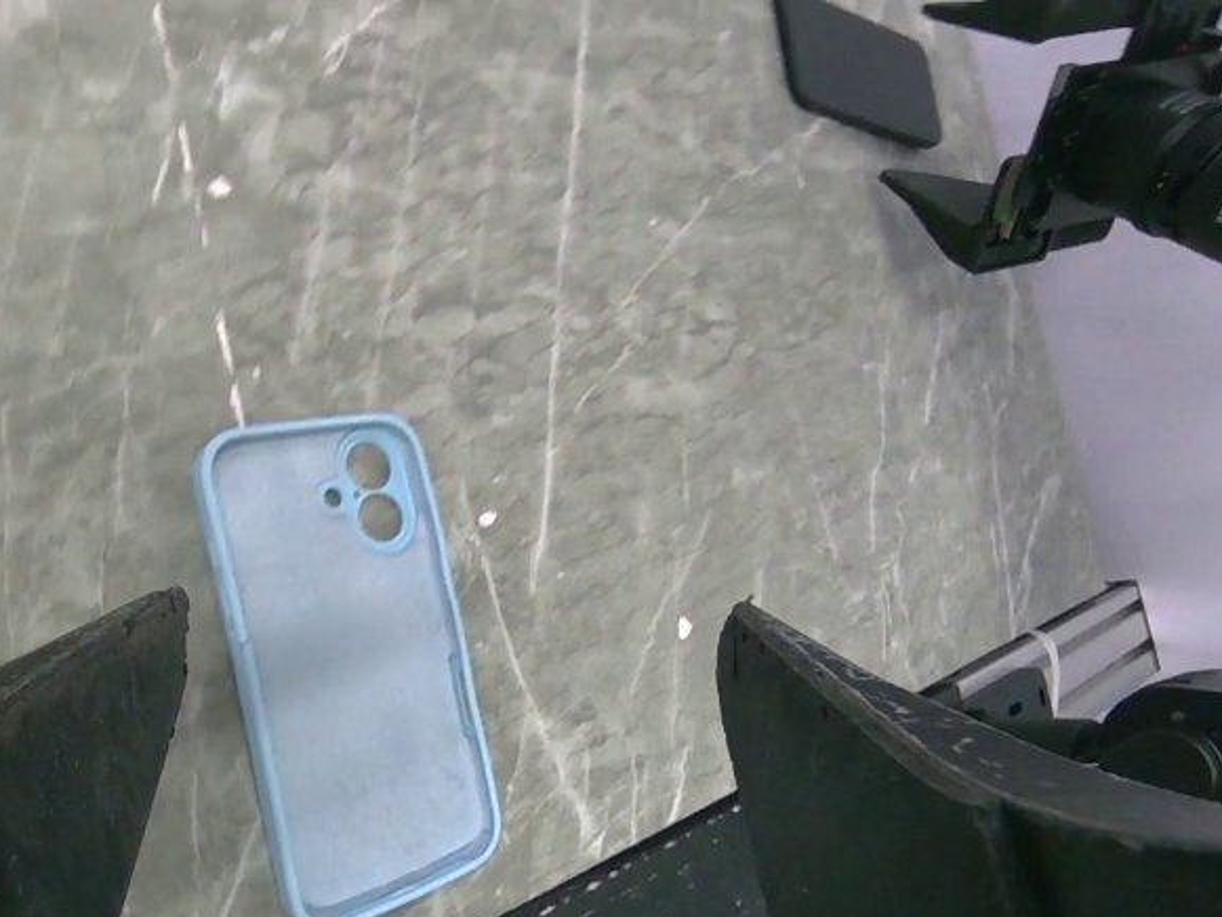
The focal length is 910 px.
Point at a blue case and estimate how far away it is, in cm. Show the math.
Position in the image: (350, 653)
Opposite edges: (303, 422), (399, 905)
Size in pixels = √((399 - 303)² + (905 - 422)²) = 492 px
Real size ≈ 15.4 cm
Depth = focal length · real size / size in pixels = 910 · 15.4 / 492 = 28.5 cm
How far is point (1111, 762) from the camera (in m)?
0.387
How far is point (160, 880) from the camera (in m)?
0.248
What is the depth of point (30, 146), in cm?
25.8
